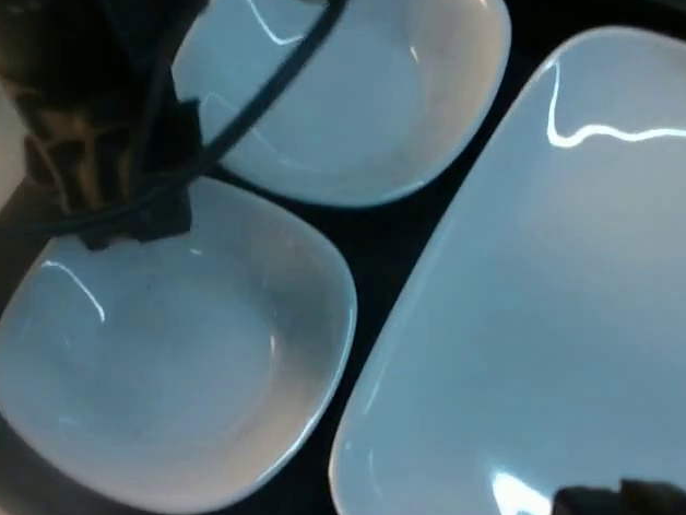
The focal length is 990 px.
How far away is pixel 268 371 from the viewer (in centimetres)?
37.4

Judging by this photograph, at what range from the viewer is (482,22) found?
41.1 centimetres

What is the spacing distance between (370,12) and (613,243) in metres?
0.142

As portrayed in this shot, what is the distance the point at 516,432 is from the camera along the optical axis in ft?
1.179

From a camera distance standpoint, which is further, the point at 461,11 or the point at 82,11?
the point at 461,11

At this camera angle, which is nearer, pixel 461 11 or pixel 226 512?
pixel 226 512

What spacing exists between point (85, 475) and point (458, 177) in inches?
7.24

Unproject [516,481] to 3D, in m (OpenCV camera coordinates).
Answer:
(0.061, 0.079, 0.352)

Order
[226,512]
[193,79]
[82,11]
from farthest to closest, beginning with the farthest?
[193,79], [226,512], [82,11]

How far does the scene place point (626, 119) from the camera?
15.91 inches

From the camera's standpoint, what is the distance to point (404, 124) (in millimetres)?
415

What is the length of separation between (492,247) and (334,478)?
11.1 centimetres

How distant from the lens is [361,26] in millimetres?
435

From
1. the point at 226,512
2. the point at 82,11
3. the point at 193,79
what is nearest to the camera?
the point at 82,11

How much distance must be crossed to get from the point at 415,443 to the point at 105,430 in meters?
0.115

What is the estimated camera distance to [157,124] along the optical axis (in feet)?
1.054

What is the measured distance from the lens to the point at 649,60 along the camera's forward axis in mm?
403

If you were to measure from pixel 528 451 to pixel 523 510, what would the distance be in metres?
0.021

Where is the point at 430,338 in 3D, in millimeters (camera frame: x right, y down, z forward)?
(33, 30, 374)

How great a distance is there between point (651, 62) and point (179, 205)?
0.192 metres

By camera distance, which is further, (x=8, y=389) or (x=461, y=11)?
(x=461, y=11)

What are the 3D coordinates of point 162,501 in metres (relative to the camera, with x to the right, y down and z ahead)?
(-0.062, 0.084, 0.333)

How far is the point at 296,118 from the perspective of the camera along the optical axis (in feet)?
1.380
